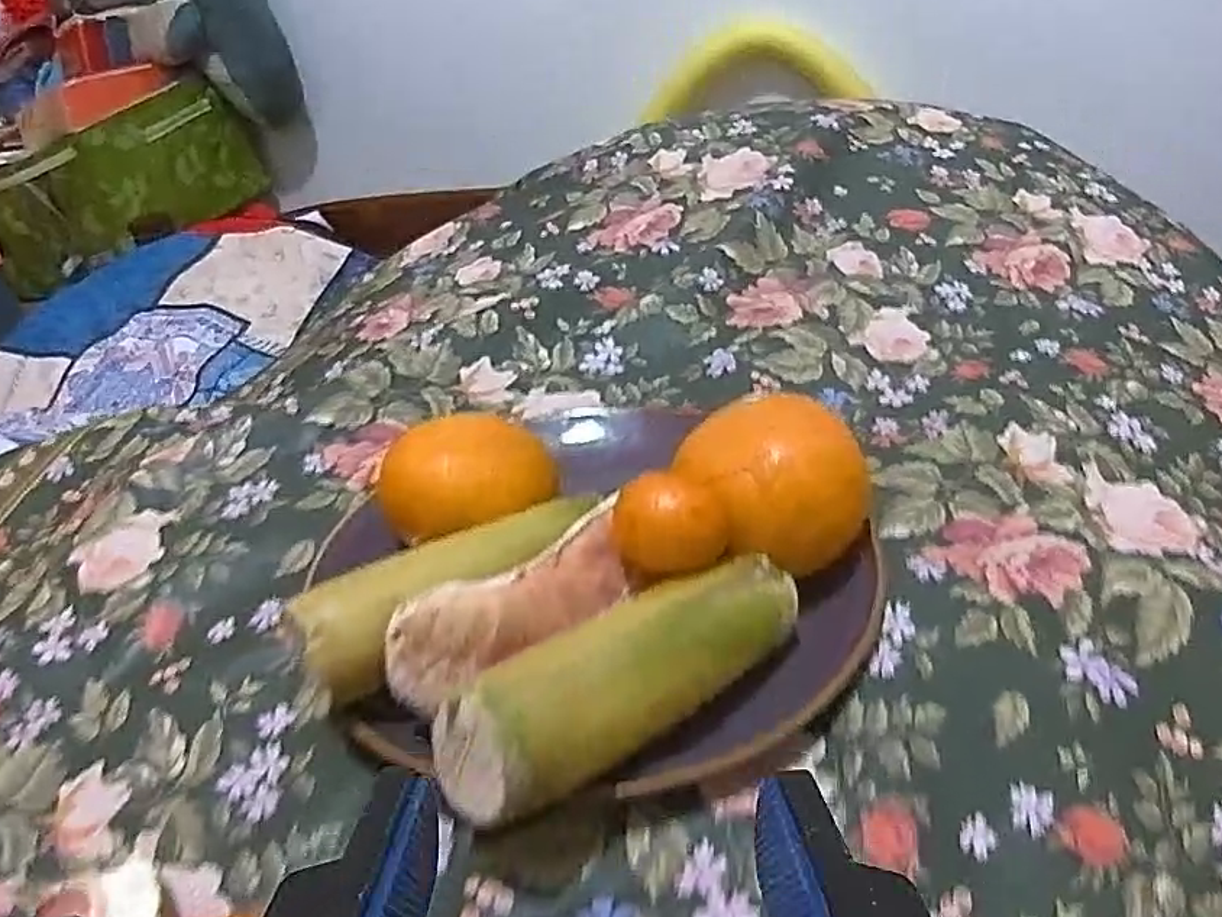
For the small orange at x=668, y=517 to reach the location of the dark brown plate at x=603, y=446, what distances along the camera's left/right, up/down and forward/back are needed?
left: 0.016 meters, up: 0.037 meters, forward: 0.110 meters
Quick check: is the small orange at x=668, y=517 less than 0.02 meters wide? Reply YES or NO.
NO
